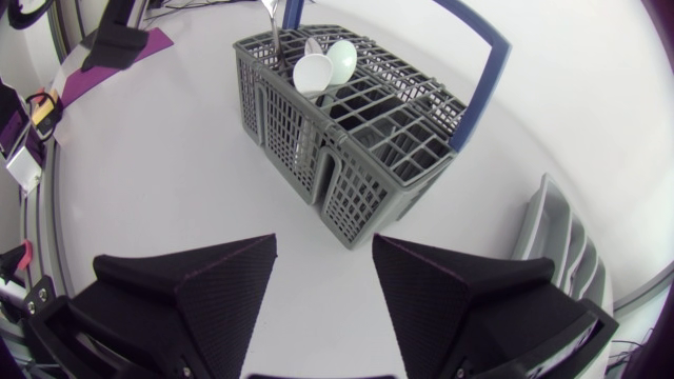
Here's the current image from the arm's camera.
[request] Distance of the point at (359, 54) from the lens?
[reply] Roughly 0.218 m from the viewpoint.
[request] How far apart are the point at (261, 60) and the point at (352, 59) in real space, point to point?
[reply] Roughly 0.079 m.
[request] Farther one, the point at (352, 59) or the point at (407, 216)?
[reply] The point at (407, 216) is deeper.
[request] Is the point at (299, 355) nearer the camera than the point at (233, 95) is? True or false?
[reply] True.
